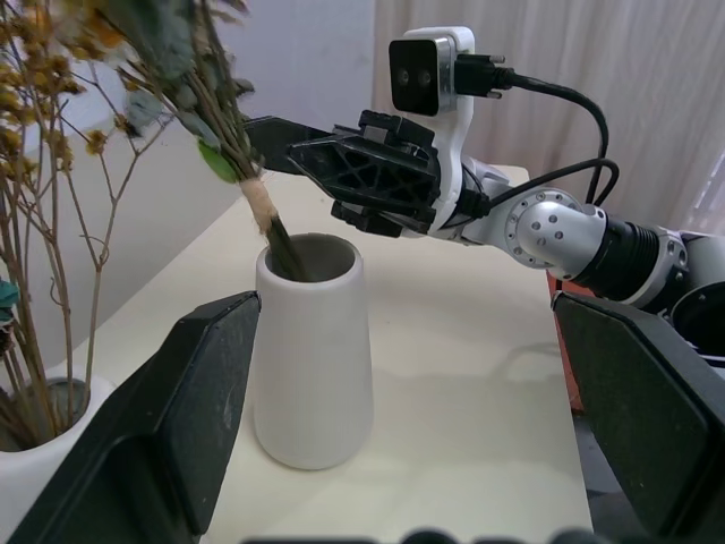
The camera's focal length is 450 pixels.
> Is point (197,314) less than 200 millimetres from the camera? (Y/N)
Y
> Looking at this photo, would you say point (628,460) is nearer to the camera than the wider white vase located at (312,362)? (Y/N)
Y
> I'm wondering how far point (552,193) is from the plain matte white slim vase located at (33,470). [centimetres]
31.0 centimetres
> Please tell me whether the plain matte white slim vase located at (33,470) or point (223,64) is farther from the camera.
My answer is point (223,64).
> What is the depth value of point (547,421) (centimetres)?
Its depth is about 33.0 centimetres.
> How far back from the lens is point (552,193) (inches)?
Roughly 12.0 inches from the viewpoint.
